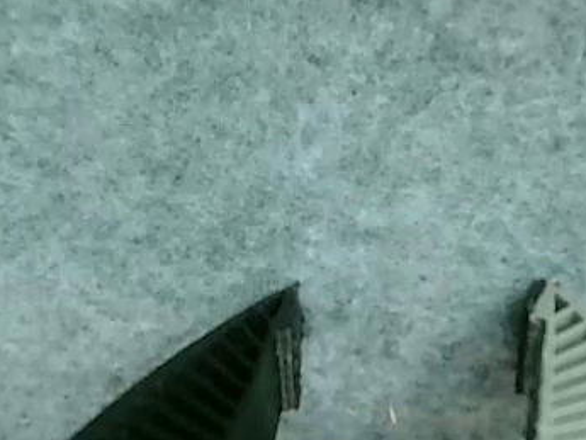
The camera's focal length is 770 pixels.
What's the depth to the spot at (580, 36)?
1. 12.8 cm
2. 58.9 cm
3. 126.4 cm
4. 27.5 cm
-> 1. 12.8 cm
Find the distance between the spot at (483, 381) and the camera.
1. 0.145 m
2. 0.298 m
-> 1. 0.145 m
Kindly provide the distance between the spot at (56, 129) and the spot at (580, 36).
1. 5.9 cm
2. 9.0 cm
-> 2. 9.0 cm
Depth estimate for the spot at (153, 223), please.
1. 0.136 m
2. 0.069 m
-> 1. 0.136 m
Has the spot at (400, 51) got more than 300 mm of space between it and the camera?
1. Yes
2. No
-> 2. No
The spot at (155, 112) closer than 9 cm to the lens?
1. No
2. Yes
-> 1. No
